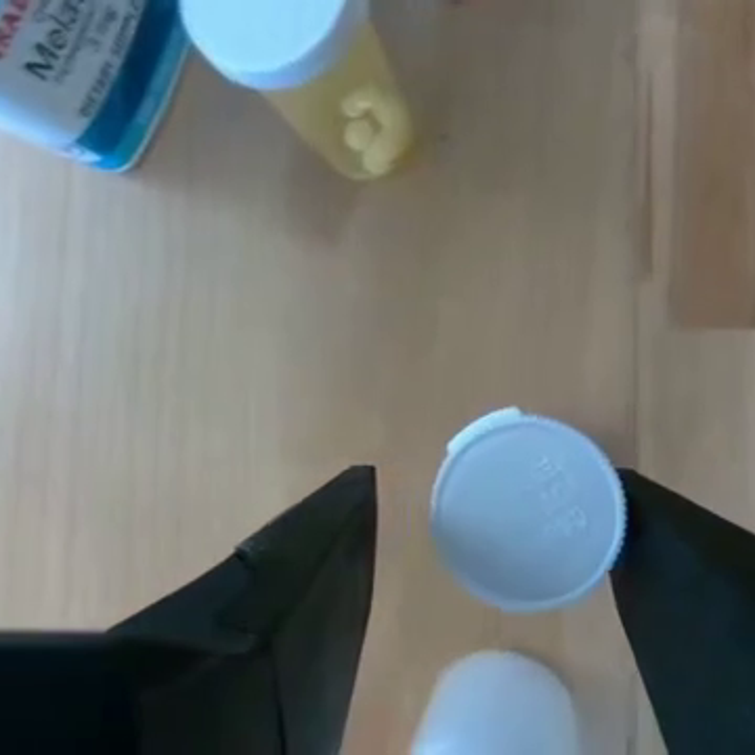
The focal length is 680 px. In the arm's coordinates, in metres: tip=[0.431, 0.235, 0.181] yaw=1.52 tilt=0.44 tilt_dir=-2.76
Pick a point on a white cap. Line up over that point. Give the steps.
White cap: at (529, 510)
Where the gripper would land: (503, 501)
Gap right in the image ~ 0.006 m
Gap up in the image ~ 0.002 m
Image right, in the arm's axes = (cos(yaw), sin(yaw)) = (cos(1.52), sin(1.52)) = (0.051, 0.999)
Image up, in the arm's axes = (-sin(yaw), cos(yaw)) = (-0.999, 0.051)
Move = gap right * image right + gap up * image up = 0.006 * (0.051, 0.999) + 0.002 * (-0.999, 0.051) = (-0.002, 0.006) m
Goal = tip + move = (0.431, 0.235) + (-0.002, 0.006) = (0.429, 0.241) m
Length of the move = sqrt((-0.002)**2 + 0.006**2) = 0.006 m
Lined up already (within 0.02 m)? 0.006 < 0.02, so yes
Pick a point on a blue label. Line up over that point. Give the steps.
Blue label: at (15, 61)
Where the gripper would land: (503, 501)
Gap right in the image ~ -0.094 m
Gap up in the image ~ 0.083 m
Image right, in the arm's axes = (cos(yaw), sin(yaw)) = (cos(1.52), sin(1.52)) = (0.051, 0.999)
Image up, in the arm's axes = (-sin(yaw), cos(yaw)) = (-0.999, 0.051)
Move = gap right * image right + gap up * image up = -0.094 * (0.051, 0.999) + 0.083 * (-0.999, 0.051) = (-0.088, -0.090) m
Goal = tip + move = (0.431, 0.235) + (-0.088, -0.090) = (0.343, 0.145) m
Length of the move = sqrt((-0.088)**2 + (-0.090)**2) = 0.126 m
Lined up already (within 0.02 m)? 0.126 >= 0.02, so no
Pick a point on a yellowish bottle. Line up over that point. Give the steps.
Yellowish bottle: at (315, 84)
Where the gripper would land: (503, 501)
Gap right in the image ~ -0.049 m
Gap up in the image ~ 0.094 m
Image right, in the arm's axes = (cos(yaw), sin(yaw)) = (cos(1.52), sin(1.52)) = (0.051, 0.999)
Image up, in the arm's axes = (-sin(yaw), cos(yaw)) = (-0.999, 0.051)
Move = gap right * image right + gap up * image up = -0.049 * (0.051, 0.999) + 0.094 * (-0.999, 0.051) = (-0.096, -0.044) m
Goal = tip + move = (0.431, 0.235) + (-0.096, -0.044) = (0.335, 0.191) m
Length of the move = sqrt((-0.096)**2 + (-0.044)**2) = 0.106 m
Lined up already (within 0.02 m)? 0.106 >= 0.02, so no
